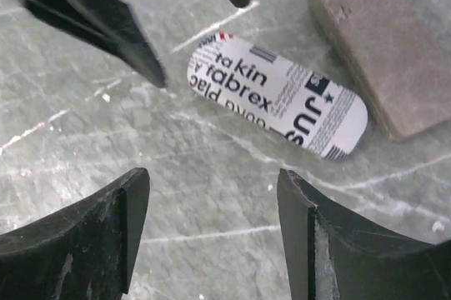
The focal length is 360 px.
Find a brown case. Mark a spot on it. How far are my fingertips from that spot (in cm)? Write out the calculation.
Where the fingertips would meet: pixel (212, 178), depth ≈ 14.9 cm
Brown case: pixel (415, 92), depth ≈ 29.1 cm
Ahead = object depth - fingertip depth = 29.1 - 14.9 = 14.2 cm
Right of the fingertips ≈ 15.8 cm
Down from the fingertips ≈ -5.1 cm
Distance = √(ahead² + right² + down²) = √(14.2² + 15.8² + (-5.1)²) = 21.8 cm
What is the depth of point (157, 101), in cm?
34.5
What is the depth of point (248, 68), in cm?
30.3
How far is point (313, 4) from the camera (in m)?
0.339
